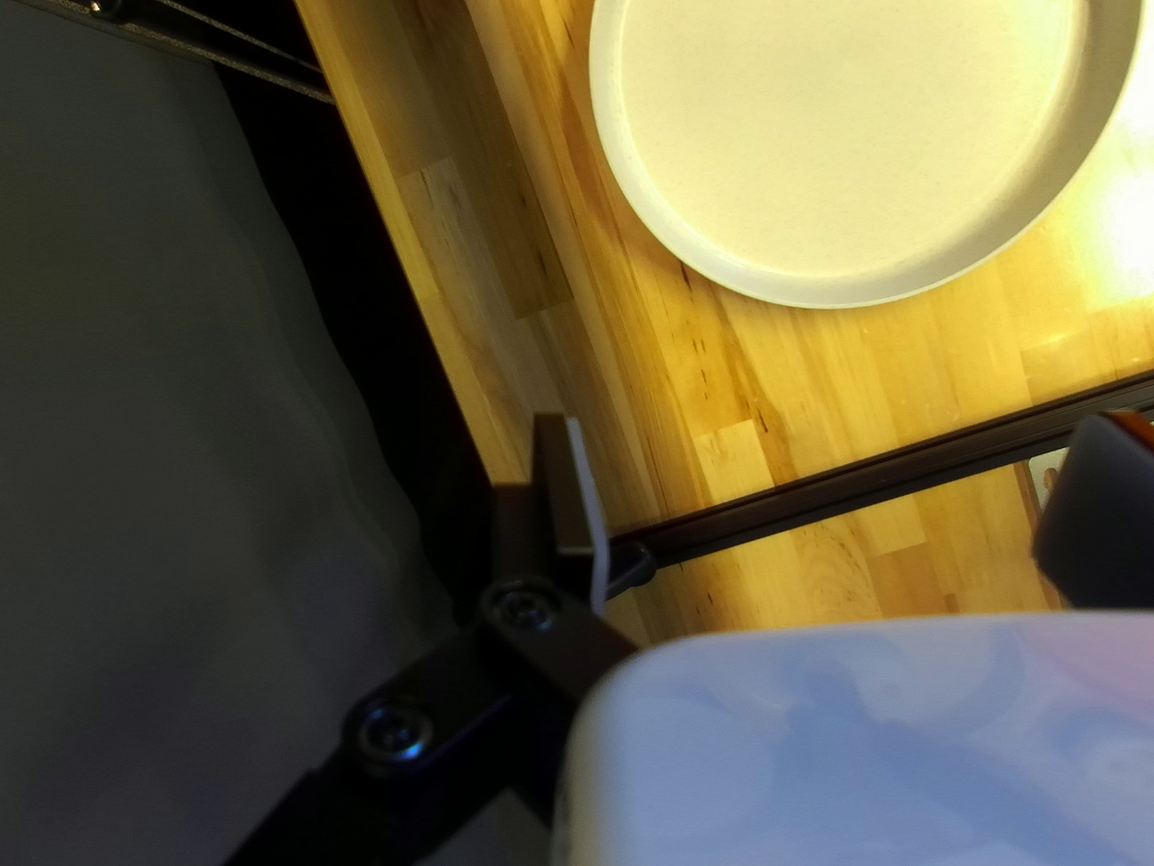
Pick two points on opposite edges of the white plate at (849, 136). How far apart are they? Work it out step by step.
Real size ≈ 22.5 cm
Opposite edges: (606, 153), (1087, 153)
Size in pixels = 1087 - 606 = 481 px
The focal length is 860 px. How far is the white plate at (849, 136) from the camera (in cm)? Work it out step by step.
Distance from the camera = focal length * real size / size in pixels = 860 * 22.5 / 481 = 40.2 cm
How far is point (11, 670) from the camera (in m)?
0.349
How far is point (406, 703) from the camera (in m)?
0.097
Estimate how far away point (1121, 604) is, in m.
0.131
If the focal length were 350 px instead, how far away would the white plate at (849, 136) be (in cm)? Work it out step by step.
Distance from the camera = focal length * real size / size in pixels = 350 * 22.5 / 481 = 16.4 cm
